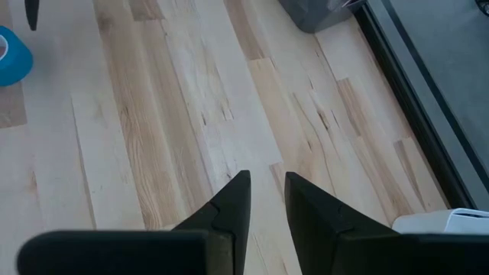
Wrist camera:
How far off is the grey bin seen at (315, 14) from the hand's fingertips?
~12.9in

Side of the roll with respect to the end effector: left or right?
left

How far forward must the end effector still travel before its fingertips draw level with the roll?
~6.9in

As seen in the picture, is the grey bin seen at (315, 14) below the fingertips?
no

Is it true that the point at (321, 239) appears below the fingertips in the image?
yes

